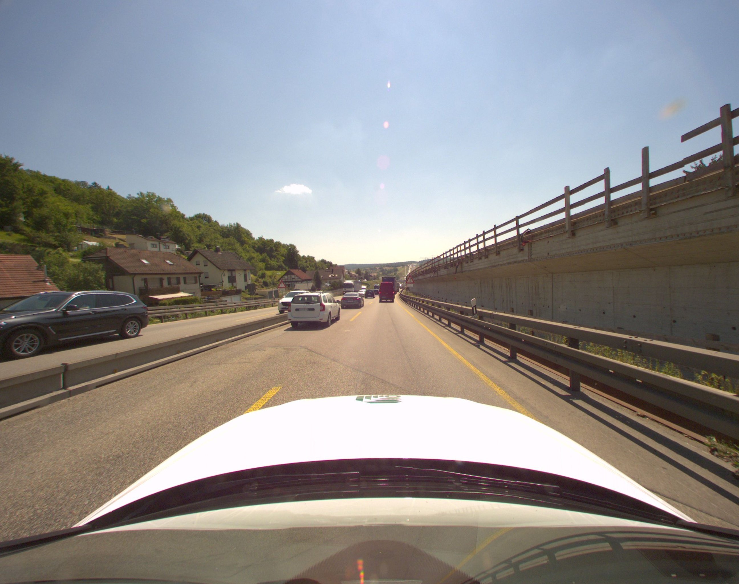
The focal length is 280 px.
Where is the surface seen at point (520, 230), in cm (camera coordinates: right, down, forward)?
(681, -274, 1292)

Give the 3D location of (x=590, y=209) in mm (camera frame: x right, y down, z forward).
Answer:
(6735, -2486, 8616)

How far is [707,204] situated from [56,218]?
88529 mm

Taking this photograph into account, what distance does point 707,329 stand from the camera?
6.65 m

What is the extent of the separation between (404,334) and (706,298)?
7.65 meters

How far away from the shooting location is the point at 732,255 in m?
5.97

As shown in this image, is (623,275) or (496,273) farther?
(496,273)

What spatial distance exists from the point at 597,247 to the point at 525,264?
14.7ft

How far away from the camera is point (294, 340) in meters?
8.68

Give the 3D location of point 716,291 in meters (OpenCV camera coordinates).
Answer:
(7.96, 0.03, 6.44)

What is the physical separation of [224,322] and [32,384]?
11.8m

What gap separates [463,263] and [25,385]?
21888mm

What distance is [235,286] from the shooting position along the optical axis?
228 feet

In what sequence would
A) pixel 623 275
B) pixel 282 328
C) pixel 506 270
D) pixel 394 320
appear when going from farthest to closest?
pixel 506 270
pixel 394 320
pixel 282 328
pixel 623 275

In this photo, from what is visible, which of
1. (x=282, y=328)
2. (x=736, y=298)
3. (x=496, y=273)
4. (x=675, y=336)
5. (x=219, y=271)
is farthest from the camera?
(x=219, y=271)

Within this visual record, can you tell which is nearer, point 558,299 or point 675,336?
point 675,336

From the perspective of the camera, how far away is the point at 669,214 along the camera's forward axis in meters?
6.46

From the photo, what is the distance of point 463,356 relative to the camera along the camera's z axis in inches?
246

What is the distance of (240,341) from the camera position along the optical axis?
28.6 ft

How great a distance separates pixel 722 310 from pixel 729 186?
2933 mm

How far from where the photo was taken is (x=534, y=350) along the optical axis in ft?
15.3

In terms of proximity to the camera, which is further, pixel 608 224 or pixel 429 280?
pixel 429 280

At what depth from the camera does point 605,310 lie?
9581 mm
